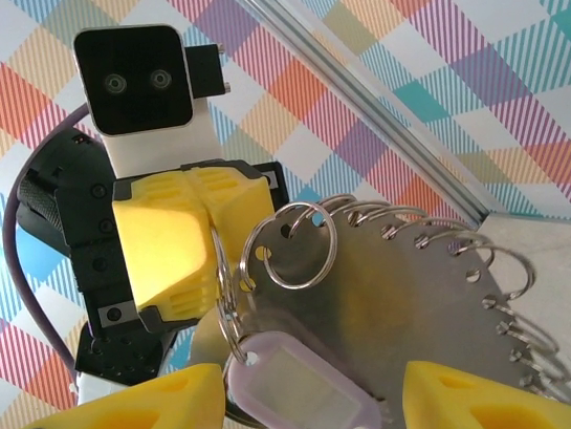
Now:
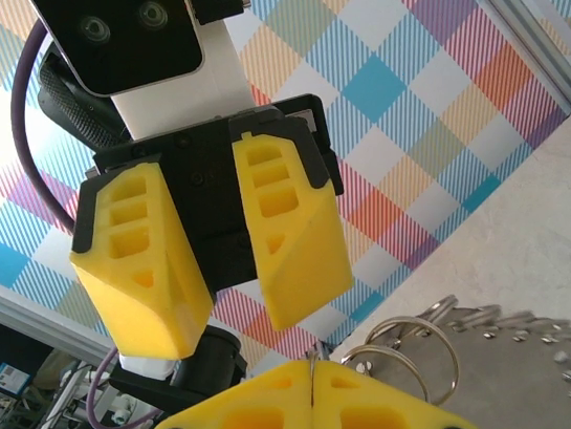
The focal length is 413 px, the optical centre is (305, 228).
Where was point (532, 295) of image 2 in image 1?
hidden
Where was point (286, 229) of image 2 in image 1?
moved
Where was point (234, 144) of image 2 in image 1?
moved
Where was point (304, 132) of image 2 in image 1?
moved
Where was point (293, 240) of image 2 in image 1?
moved
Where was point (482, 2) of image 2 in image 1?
[391, 145]
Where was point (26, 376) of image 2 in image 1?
out of view
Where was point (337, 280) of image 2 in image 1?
moved
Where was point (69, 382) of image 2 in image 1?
out of view
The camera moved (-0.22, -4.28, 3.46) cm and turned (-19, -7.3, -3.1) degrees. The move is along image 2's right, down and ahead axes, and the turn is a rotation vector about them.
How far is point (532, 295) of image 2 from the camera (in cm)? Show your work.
Same point in image 1: hidden, so can't triangulate
Estimated depth ≈ 59.4 cm
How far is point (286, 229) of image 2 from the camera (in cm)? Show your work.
Same point in image 1: it moved, so can't triangulate
Estimated depth ≈ 9.9 cm
